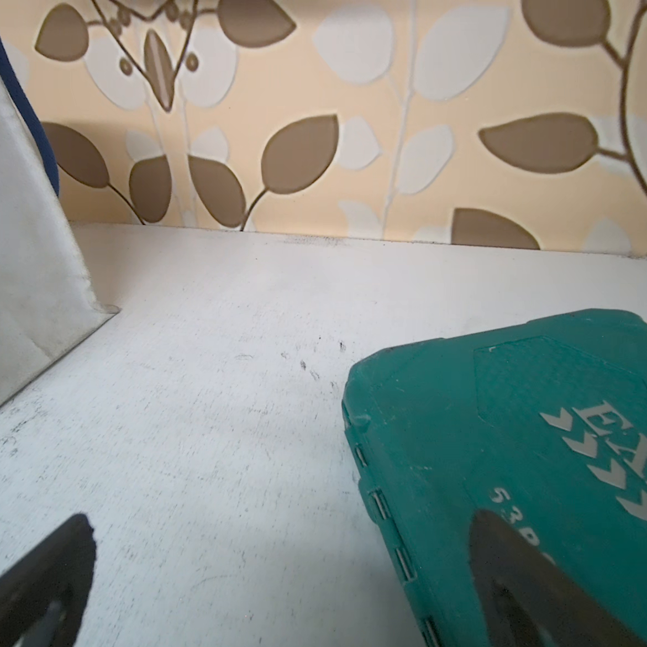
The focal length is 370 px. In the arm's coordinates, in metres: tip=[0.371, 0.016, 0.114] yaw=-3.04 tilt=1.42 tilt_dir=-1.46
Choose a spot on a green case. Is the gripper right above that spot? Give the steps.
Green case: at (562, 422)
Going straight down, the gripper lands: below the picture
Offset right in the picture ≈ 0.133 m
Offset up in the picture ≈ 0.072 m
Picture right, in the arm's axes = (cos(yaw), sin(yaw)) = (cos(-3.04), sin(-3.04)) = (-0.995, -0.101)
Picture up, in the arm's axes = (-sin(yaw), cos(yaw)) = (0.101, -0.995)
Move = offset right × picture right + offset up × picture up = 0.133 × (-0.995, -0.101) + 0.072 × (0.101, -0.995) = (-0.125, -0.085) m
Goal = tip + move = (0.371, 0.016) + (-0.125, -0.085) = (0.246, -0.069) m
Distance to move = √((-0.125)² + (-0.085)²) = 0.151 m
Lined up (within 0.02 m)? 0.151 ≥ 0.02, so no
